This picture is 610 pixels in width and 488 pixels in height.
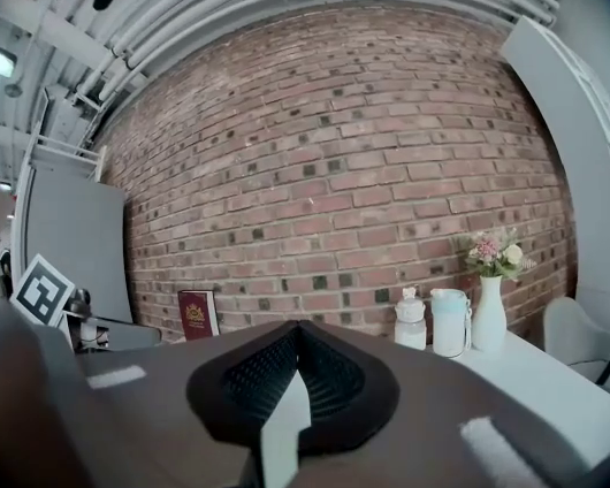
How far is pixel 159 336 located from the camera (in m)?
0.170

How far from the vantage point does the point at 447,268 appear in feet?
1.401

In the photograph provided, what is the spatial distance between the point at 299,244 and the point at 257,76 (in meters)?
0.754

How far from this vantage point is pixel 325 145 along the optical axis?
1.643ft

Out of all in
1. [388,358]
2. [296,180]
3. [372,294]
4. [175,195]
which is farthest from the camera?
[175,195]

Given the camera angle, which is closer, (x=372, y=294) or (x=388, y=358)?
(x=388, y=358)

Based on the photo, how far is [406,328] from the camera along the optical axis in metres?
0.361

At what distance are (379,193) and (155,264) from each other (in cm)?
96.0

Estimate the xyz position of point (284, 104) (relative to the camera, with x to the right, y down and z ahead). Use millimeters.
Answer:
(-72, -515, 528)

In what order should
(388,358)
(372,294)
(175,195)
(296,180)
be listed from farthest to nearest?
(175,195)
(296,180)
(372,294)
(388,358)

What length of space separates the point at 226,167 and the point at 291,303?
53.3 centimetres

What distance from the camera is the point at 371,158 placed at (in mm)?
473

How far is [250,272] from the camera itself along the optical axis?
1.815 feet

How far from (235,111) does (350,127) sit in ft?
1.552

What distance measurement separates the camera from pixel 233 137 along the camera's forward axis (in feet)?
1.872

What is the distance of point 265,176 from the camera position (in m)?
0.542

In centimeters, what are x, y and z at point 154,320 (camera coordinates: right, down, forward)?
(-74.9, 39.6, 67.2)

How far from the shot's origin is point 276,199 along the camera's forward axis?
53.3cm

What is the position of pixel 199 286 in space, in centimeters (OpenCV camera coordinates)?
(-40.3, 16.6, 60.0)

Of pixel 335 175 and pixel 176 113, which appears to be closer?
pixel 335 175

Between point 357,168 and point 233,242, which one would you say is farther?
point 233,242

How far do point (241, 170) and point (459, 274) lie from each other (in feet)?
2.572

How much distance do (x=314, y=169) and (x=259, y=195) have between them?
19.7 cm
